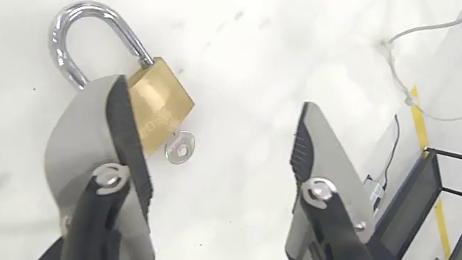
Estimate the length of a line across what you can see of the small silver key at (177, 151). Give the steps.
Real span ≈ 2.0 cm
Edges: (169, 162), (191, 134)
Span in the image = sqrt((191 - 169)^2 + (162 - 134)^2) = 36 px
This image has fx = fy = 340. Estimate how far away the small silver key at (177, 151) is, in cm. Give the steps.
Depth = focal length * real span / span in the image = 340 * 2.0 / 36 = 18.9 cm
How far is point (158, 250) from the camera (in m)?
0.208
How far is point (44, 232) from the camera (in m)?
0.162
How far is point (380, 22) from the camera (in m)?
0.317
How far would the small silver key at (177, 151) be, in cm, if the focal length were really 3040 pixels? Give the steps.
Depth = focal length * real span / span in the image = 3040 * 2.0 / 36 = 168.9 cm
